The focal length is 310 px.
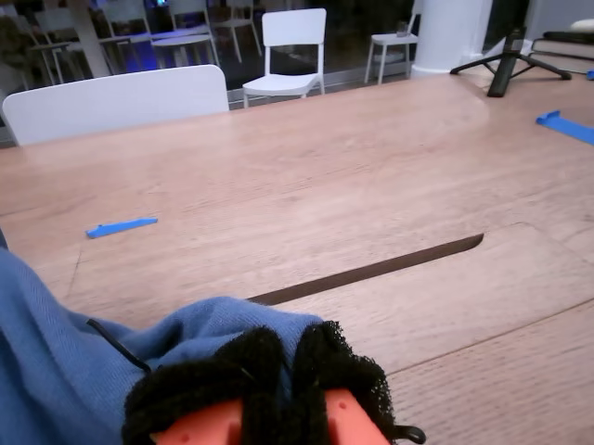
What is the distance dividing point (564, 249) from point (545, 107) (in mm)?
415

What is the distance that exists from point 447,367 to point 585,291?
133mm

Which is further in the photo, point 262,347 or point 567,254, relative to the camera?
point 567,254

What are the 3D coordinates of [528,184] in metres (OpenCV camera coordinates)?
(0.284, -0.042, 0.347)

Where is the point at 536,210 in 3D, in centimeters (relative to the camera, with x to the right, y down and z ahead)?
(25.9, -1.1, 30.6)

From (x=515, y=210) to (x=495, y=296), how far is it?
0.420 feet

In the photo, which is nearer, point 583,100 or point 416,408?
point 416,408

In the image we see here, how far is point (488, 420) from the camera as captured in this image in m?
0.165

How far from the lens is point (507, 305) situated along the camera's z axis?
0.223 meters

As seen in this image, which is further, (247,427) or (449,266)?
(449,266)

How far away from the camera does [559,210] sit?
30.3cm

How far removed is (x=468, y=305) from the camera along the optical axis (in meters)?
0.226

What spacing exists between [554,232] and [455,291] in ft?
0.429

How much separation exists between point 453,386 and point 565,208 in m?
0.247

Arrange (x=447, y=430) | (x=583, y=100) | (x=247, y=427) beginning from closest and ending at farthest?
(x=247, y=427) → (x=447, y=430) → (x=583, y=100)

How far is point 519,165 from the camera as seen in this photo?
38.2cm

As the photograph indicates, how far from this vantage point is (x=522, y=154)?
40.3cm

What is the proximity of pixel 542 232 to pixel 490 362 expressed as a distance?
0.162 m

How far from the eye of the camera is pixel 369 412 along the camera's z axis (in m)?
0.082

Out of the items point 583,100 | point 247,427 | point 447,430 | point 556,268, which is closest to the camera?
point 247,427

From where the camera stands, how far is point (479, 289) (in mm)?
236

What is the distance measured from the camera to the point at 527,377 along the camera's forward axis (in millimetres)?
180

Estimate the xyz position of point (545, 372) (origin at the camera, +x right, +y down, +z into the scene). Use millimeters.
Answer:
(161, 88, 182)
